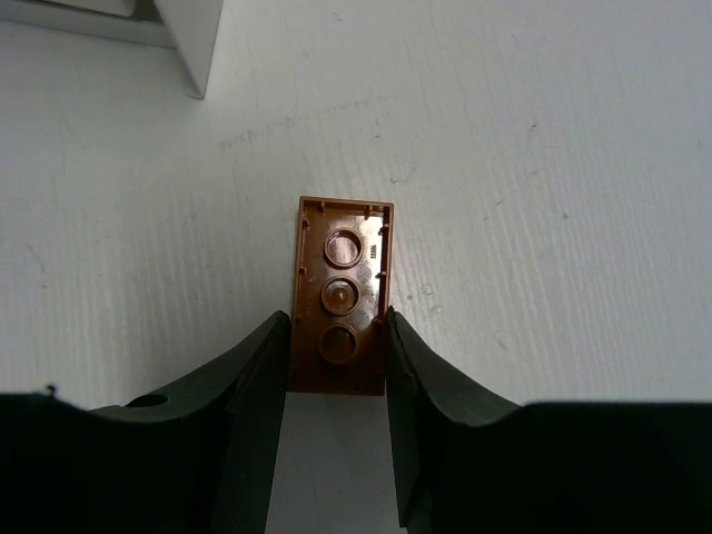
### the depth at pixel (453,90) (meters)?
0.167

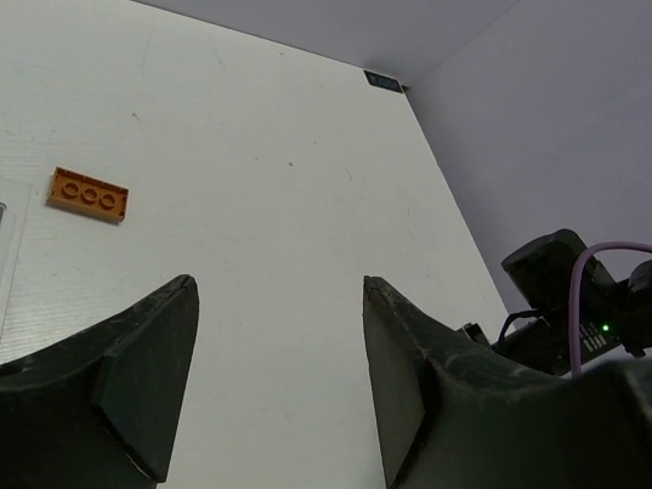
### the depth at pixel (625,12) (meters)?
0.748

